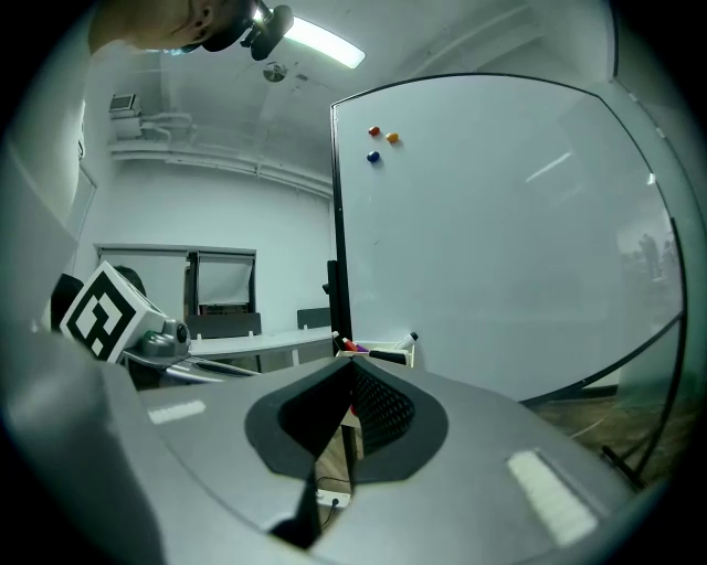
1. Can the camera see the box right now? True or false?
true
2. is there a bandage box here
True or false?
false
